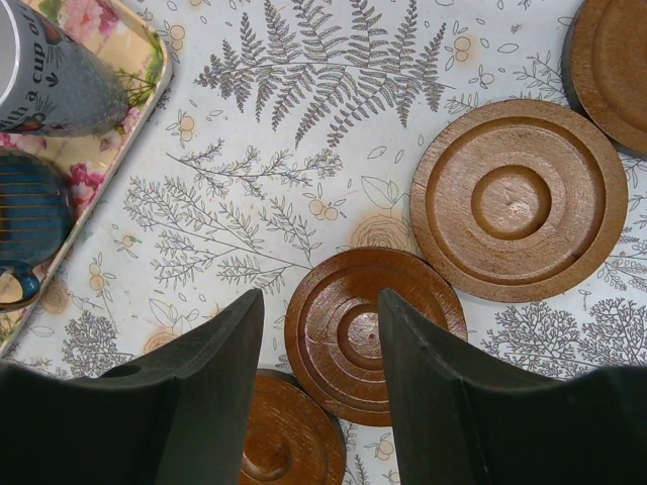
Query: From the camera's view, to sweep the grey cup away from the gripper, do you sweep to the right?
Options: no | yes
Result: no
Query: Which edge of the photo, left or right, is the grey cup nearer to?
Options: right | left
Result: left
